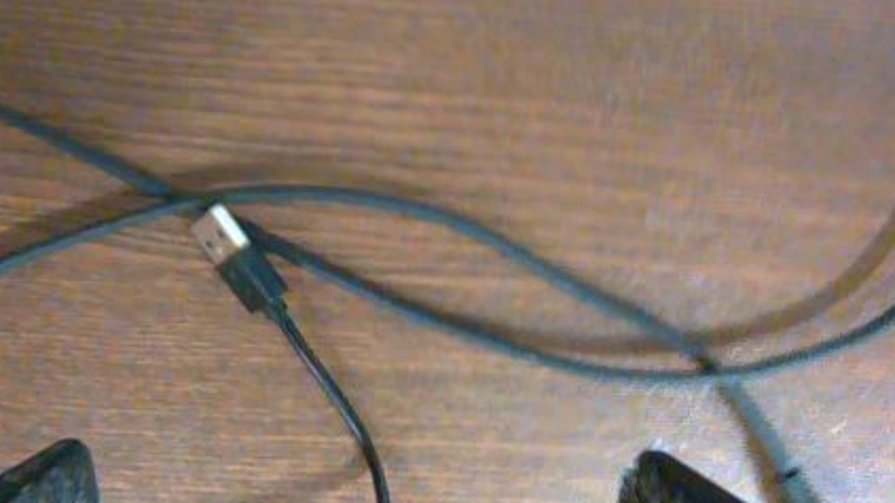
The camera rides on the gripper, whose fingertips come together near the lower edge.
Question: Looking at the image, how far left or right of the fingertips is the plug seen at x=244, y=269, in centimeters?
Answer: Left by 3.5 centimeters

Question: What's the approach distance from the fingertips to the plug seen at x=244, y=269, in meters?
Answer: Approx. 0.091 meters

